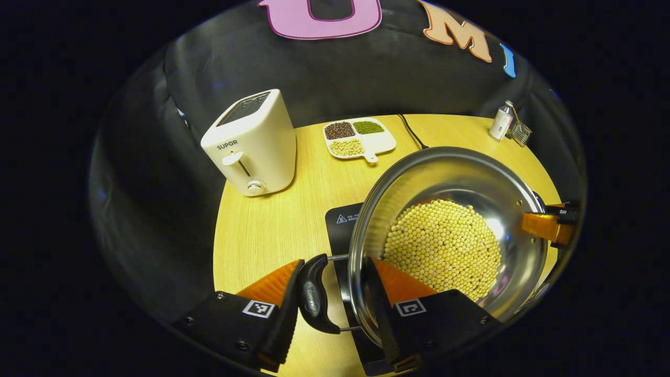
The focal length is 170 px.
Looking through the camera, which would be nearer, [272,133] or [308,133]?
[272,133]

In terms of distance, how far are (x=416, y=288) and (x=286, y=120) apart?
381 millimetres

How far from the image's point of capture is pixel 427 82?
0.335 meters

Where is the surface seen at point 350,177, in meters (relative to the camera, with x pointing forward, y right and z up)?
(0.324, 0.031, 0.032)

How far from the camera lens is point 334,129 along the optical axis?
40.2cm

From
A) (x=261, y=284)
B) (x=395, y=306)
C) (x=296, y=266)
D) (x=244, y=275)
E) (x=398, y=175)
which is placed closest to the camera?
(x=395, y=306)

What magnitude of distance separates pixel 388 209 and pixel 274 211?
210mm

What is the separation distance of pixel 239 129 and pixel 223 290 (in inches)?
12.19

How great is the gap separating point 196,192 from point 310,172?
464mm

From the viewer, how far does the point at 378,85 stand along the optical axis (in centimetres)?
35.4

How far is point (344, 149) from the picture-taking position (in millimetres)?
358

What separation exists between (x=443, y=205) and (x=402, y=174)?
0.100 meters

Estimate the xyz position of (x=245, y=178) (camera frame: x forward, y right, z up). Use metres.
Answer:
(0.258, -0.153, 0.026)

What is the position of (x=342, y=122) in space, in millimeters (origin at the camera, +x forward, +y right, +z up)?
(420, 22, 215)

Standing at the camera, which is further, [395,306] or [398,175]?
[398,175]

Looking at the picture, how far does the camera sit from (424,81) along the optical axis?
33.3cm

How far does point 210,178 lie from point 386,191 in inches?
24.40

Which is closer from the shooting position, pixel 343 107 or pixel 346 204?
pixel 346 204

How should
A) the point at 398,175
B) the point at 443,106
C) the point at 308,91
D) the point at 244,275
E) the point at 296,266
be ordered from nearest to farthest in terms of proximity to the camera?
1. the point at 296,266
2. the point at 398,175
3. the point at 244,275
4. the point at 308,91
5. the point at 443,106

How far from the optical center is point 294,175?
341 mm

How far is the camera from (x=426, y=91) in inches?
14.50

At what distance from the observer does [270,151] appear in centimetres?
23.6

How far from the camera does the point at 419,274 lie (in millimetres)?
150
